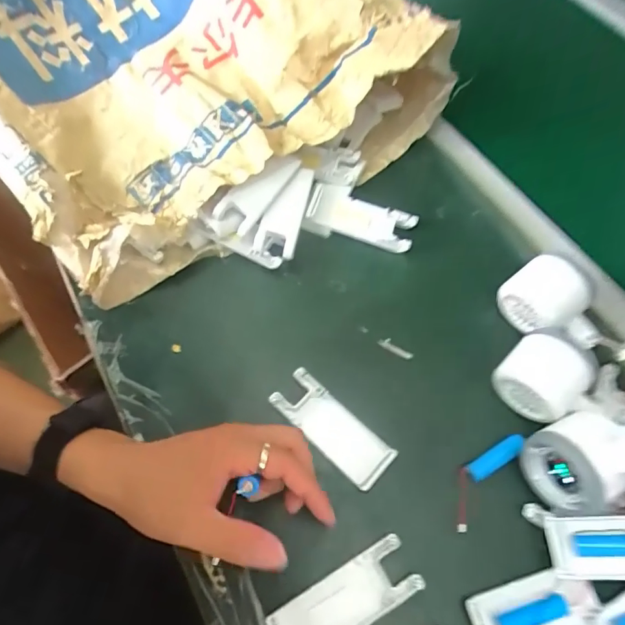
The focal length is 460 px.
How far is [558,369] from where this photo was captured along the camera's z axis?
1.114 feet

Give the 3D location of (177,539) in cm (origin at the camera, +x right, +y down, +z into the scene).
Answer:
(-8.1, 13.7, 27.6)

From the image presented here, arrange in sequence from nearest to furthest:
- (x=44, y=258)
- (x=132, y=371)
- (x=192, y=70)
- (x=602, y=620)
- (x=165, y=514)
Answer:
(x=165, y=514) → (x=602, y=620) → (x=132, y=371) → (x=192, y=70) → (x=44, y=258)

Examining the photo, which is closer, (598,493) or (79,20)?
(598,493)

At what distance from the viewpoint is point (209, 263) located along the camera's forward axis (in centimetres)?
45.8

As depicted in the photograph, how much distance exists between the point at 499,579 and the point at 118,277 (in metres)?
0.403

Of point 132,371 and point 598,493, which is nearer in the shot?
point 598,493

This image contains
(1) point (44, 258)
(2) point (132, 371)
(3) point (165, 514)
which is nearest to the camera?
(3) point (165, 514)

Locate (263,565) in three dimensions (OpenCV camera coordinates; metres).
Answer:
(-0.029, 0.146, 0.265)

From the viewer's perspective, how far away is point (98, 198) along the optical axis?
0.463 metres

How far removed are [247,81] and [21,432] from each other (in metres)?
0.403

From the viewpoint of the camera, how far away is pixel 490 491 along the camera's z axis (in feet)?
1.157

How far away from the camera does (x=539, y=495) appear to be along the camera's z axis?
33.7 cm

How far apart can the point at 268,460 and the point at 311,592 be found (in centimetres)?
10.5

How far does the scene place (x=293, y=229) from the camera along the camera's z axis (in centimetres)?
45.9

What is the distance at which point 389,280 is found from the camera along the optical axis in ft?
1.467

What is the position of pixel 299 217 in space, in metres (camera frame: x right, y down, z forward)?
(-0.013, -0.096, 0.461)

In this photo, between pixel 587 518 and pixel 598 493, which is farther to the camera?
pixel 587 518

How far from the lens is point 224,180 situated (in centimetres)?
44.2

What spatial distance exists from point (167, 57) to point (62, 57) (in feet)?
0.398

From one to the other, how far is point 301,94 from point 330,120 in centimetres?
4.9

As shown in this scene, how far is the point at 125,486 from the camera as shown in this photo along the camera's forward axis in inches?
11.54

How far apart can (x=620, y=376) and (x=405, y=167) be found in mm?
285
